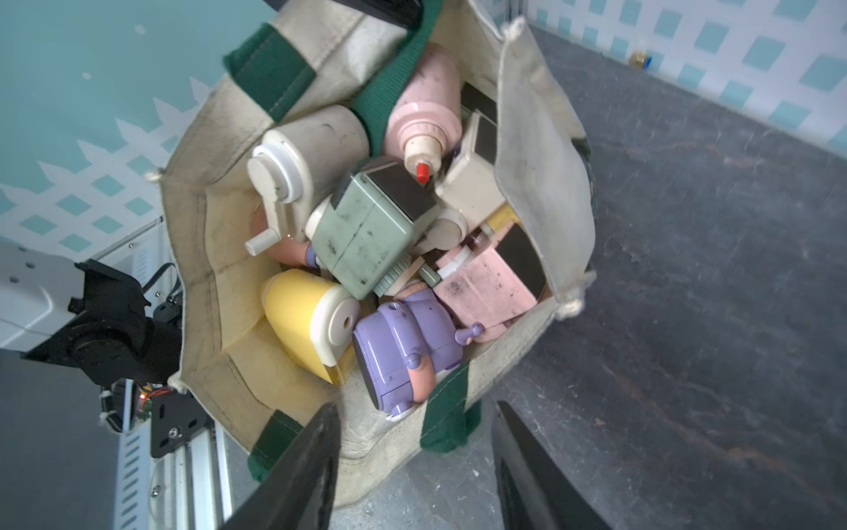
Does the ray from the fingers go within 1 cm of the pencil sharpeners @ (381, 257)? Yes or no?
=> no
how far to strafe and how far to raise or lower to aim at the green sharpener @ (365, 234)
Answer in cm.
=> left: 3.4; up: 1.6
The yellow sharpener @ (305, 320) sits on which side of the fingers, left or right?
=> left
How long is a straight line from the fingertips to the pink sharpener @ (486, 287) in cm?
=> 11.7
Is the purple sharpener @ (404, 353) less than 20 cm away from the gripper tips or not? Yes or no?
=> yes
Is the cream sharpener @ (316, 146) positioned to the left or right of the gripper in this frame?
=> left
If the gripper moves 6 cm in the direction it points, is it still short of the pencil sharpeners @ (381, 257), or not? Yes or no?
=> yes
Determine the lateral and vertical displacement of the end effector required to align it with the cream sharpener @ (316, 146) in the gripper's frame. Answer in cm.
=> left: 6.5; up: 6.3
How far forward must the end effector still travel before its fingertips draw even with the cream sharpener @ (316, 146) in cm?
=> 13.5
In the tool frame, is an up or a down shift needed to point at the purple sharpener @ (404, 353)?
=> down
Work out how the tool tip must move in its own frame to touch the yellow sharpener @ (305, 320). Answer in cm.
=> left: 8.2; down: 4.5; forward: 11.0
